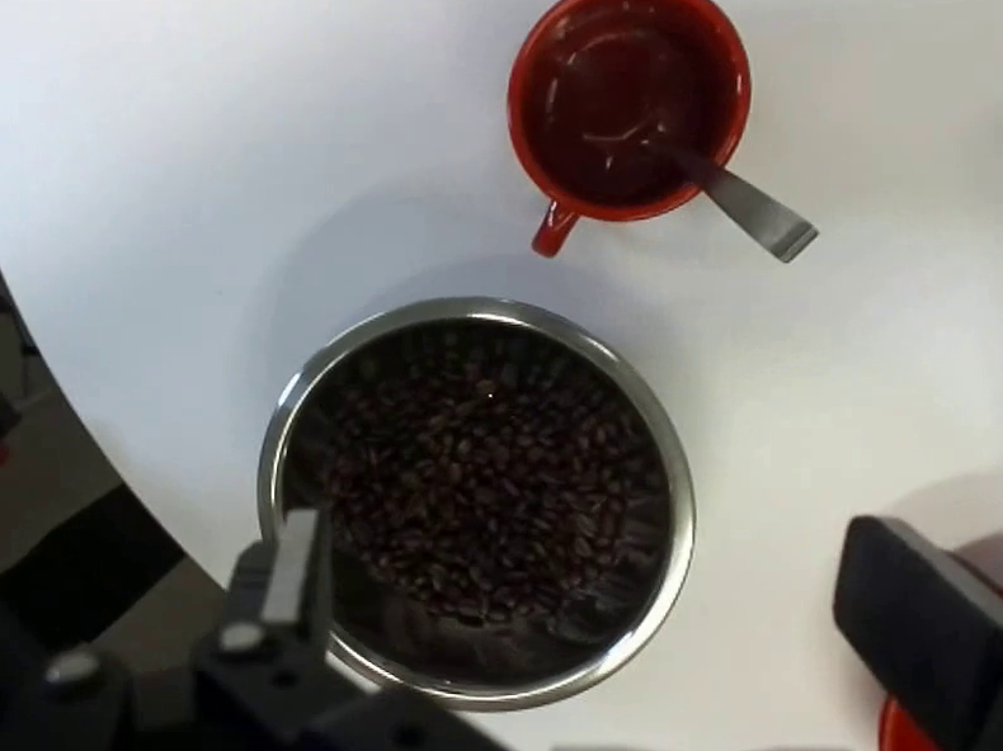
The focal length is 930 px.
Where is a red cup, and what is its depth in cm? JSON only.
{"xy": [634, 65], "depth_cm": 42.9}
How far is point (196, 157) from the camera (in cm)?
49.2
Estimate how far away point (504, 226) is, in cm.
47.0
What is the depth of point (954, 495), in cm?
46.6
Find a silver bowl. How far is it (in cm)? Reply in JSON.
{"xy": [503, 308], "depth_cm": 40.8}
